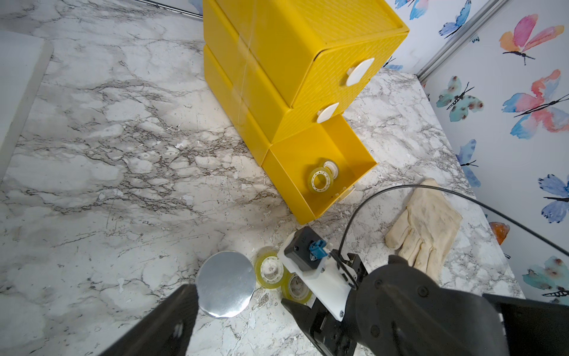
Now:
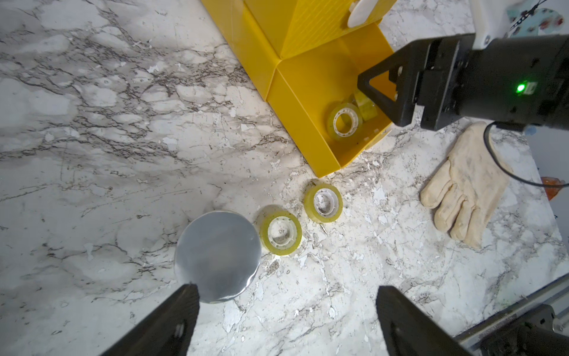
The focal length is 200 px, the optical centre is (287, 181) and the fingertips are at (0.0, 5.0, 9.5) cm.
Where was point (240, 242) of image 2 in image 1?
[241, 273]
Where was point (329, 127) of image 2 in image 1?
[308, 184]
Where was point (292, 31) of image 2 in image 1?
[279, 131]
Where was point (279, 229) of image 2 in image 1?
[269, 267]
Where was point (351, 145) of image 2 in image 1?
[327, 198]
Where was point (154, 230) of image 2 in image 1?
[171, 268]
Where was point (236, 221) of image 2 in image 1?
[239, 258]
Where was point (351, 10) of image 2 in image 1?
[318, 114]
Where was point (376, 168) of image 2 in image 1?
[348, 216]
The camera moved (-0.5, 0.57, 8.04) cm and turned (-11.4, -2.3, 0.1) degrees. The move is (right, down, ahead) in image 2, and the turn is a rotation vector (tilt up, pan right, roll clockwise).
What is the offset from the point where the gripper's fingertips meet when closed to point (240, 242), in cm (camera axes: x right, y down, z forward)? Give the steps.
In image 1: (241, 273)
Lens distortion: small, but non-square pixels can throw off triangulation
Depth: about 15.0 cm
Right of the camera: about -3.5 cm
Down from the camera: about 4.3 cm
Offset = (right, down, depth) - fingertips = (-3.5, 4.3, 15.0) - (0.0, 5.0, 9.5) = (-3.5, -0.7, 5.5) cm
Between the fingers? no
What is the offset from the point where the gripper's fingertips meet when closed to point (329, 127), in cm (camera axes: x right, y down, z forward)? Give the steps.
In image 1: (308, 184)
Lens distortion: small, but non-square pixels can throw off triangulation
Depth: about 28.3 cm
Right of the camera: about 6.0 cm
Down from the camera: about -7.2 cm
Offset = (right, down, depth) - fingertips = (6.0, -7.2, 28.3) - (0.0, 5.0, 9.5) = (6.0, -12.2, 18.8) cm
Between the fingers? no
